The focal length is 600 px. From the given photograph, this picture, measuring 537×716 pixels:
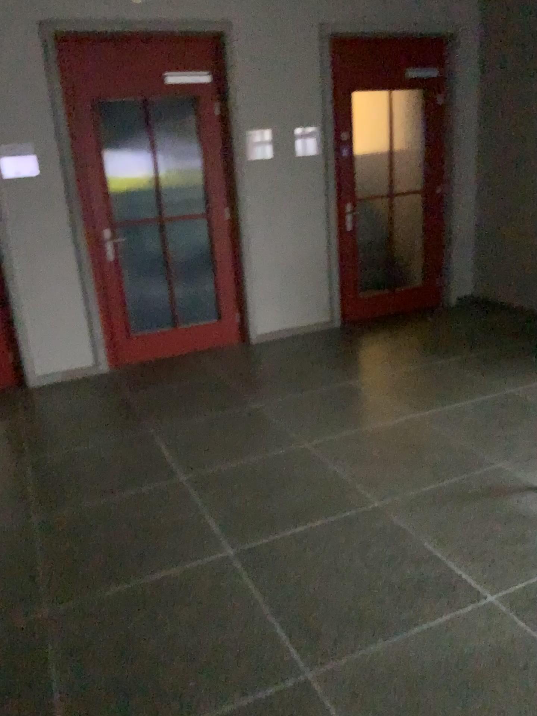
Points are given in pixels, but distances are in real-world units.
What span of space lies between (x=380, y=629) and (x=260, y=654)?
0.39 metres

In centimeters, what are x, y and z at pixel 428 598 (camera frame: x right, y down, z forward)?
(54, 84, 202)

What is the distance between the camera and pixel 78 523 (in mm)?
2631

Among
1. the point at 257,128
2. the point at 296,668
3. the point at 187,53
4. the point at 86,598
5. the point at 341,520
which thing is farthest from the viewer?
the point at 257,128

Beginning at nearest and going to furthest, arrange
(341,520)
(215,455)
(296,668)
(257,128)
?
(296,668) → (341,520) → (215,455) → (257,128)

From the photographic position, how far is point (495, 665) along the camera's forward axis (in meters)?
1.75

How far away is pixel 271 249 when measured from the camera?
16.4ft

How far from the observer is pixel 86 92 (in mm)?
4246

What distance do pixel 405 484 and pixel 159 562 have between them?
1.16 m

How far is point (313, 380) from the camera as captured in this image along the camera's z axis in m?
4.16

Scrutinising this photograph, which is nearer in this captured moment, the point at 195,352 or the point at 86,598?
the point at 86,598

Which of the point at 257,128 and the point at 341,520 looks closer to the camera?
the point at 341,520

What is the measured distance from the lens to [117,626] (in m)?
2.00

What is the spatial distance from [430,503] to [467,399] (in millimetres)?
1222

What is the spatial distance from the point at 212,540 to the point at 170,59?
3551 millimetres

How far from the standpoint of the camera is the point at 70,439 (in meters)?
3.52

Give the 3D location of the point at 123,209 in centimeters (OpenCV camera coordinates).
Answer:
(-113, -110, 469)

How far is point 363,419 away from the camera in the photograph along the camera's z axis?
3477 mm

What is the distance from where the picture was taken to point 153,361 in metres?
4.81

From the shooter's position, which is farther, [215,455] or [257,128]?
[257,128]

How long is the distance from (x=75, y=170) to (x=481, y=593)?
3762mm

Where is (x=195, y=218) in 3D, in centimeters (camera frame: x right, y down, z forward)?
(-58, -107, 486)

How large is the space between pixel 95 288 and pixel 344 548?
302 cm
